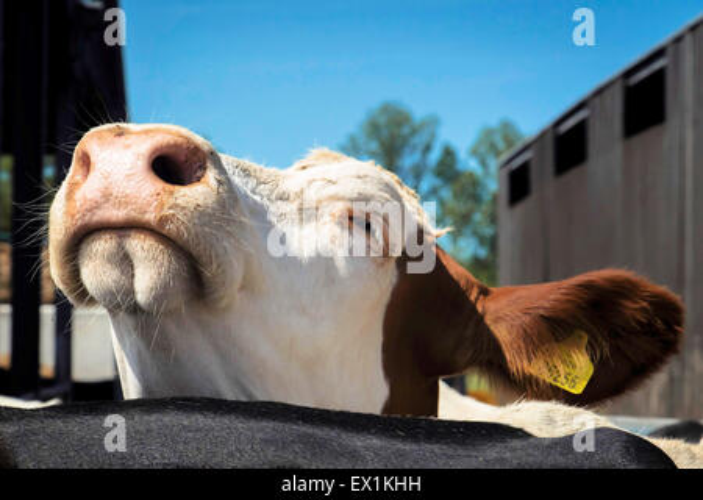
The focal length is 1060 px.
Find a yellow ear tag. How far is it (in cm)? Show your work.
Location: (566, 364)
Edge pixels: (538, 377), (586, 352)
Size in the image = √((586 − 538)² + (377 − 352)²) = 54 px
Real size ≈ 5.5 cm
Depth = focal length × real size / size in the image = 1060 × 5.5 / 54 = 108.0 cm
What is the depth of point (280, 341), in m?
0.909
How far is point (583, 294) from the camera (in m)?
1.080
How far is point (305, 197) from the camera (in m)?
0.962
